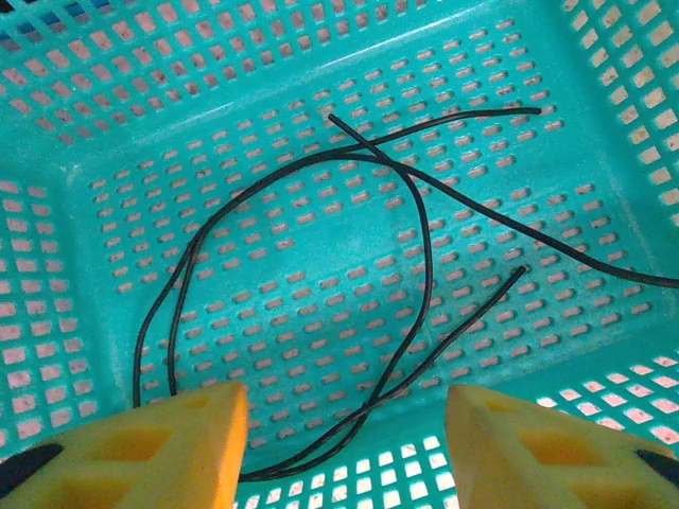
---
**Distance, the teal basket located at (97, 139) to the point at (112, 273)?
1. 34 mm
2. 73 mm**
2

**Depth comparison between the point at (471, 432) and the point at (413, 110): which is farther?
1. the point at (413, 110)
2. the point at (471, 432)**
1

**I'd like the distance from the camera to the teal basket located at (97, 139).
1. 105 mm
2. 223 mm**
2

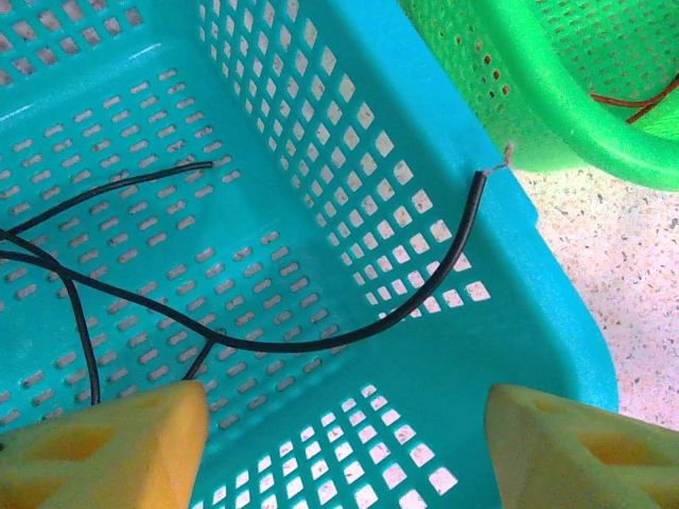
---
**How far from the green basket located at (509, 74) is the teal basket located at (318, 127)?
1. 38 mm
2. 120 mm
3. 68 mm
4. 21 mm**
3

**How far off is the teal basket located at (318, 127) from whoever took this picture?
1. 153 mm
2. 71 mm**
1

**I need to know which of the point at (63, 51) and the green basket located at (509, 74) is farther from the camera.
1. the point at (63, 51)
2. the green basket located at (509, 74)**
1

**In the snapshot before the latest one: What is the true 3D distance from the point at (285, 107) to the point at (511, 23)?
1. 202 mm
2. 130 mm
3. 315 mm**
2

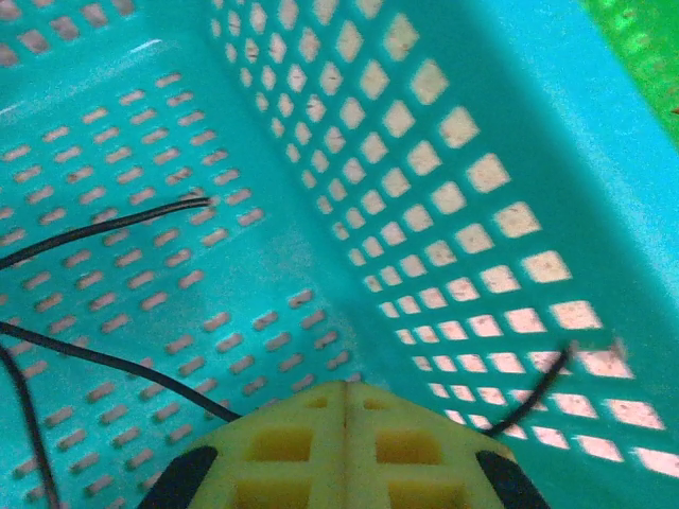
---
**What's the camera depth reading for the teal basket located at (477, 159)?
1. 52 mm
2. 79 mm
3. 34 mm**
2

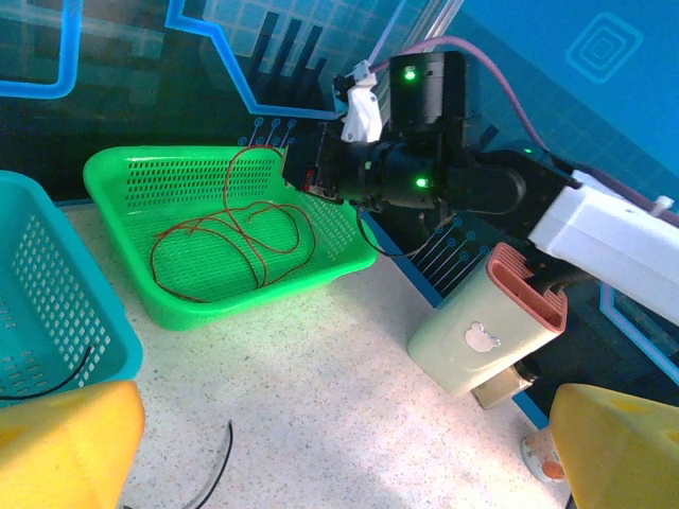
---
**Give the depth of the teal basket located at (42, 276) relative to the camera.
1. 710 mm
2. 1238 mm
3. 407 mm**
3

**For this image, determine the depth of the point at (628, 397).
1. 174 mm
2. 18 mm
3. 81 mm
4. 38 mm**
3

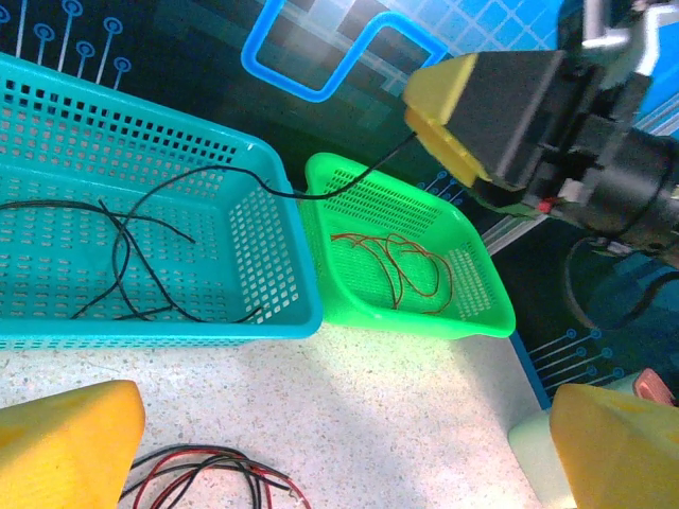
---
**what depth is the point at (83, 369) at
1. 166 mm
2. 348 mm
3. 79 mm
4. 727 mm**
2

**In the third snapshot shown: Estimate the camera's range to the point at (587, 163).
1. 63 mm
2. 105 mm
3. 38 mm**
1

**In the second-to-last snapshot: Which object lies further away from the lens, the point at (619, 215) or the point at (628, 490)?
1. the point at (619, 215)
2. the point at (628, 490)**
1

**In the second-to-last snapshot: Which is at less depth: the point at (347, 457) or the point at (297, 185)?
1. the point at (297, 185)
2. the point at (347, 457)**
1

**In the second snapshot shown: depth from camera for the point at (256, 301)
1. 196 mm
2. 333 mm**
1

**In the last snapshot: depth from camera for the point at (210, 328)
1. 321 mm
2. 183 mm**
1

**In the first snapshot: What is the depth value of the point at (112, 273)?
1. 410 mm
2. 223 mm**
2

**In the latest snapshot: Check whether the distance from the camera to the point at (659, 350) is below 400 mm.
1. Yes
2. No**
2

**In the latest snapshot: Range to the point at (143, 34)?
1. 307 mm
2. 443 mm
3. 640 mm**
2

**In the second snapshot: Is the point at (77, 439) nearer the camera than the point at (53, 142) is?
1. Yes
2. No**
1

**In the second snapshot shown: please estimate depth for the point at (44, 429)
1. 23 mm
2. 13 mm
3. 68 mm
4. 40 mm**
3

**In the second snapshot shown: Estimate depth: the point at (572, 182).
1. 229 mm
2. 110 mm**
1

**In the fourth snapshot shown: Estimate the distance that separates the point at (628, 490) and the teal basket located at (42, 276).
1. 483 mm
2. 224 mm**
1

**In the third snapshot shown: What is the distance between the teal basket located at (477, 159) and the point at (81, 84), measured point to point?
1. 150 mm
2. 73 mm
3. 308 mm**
1

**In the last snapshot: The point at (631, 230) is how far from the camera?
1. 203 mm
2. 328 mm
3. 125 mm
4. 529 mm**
1

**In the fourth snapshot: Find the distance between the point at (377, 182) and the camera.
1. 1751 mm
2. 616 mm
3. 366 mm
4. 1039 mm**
3

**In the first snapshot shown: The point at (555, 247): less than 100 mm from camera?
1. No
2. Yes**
1

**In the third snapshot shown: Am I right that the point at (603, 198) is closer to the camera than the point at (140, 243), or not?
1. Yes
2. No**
1

